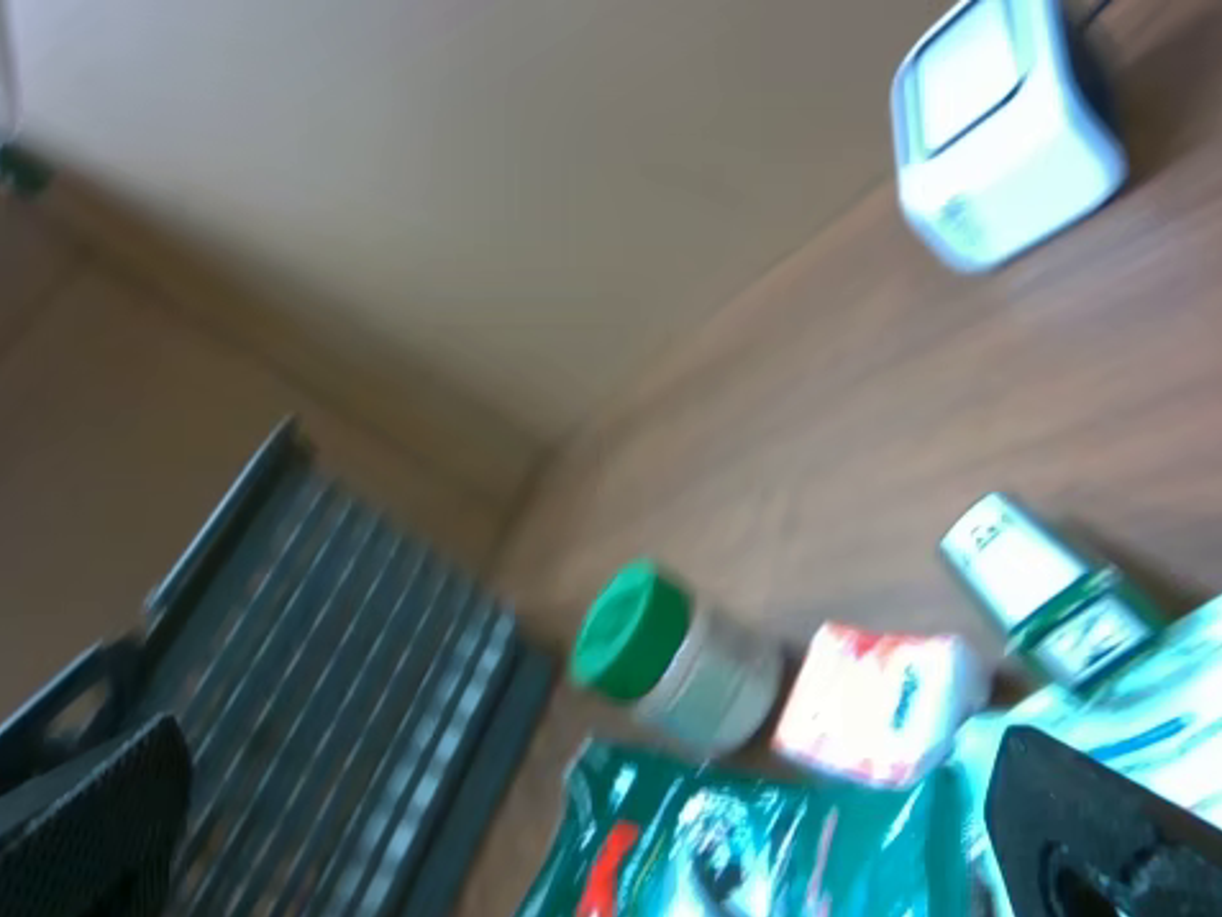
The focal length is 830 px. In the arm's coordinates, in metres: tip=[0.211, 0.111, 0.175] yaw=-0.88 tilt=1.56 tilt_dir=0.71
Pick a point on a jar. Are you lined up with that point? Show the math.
Jar: at (667, 657)
Spot straight below the gripper: below the picture
Error right in the picture: about -0.116 m
Error up in the picture: about 0.224 m
Picture right, in the arm's axes = (cos(yaw), sin(yaw)) = (cos(-0.88), sin(-0.88)) = (0.637, -0.771)
Picture up, in the arm's axes = (-sin(yaw), cos(yaw)) = (0.771, 0.637)
Move = error right * picture right + error up * picture up = -0.116 * (0.637, -0.771) + 0.224 * (0.771, 0.637) = (0.099, 0.232) m
New position = tip + move = (0.211, 0.111) + (0.099, 0.232) = (0.310, 0.343) m
Distance to move = sqrt(0.099^2 + 0.232^2) = 0.252 m
Lined up (within 0.02 m)? 0.252 >= 0.02, so no
